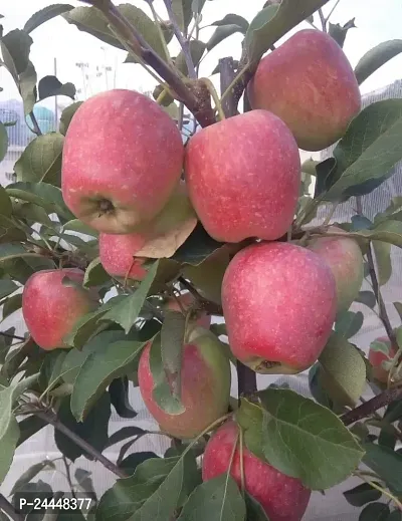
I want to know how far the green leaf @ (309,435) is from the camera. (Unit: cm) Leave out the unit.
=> 50.6
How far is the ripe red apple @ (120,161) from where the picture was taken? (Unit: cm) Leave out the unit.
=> 47.6
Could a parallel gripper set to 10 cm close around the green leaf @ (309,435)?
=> Yes
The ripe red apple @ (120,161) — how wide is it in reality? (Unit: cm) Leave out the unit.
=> 6.9
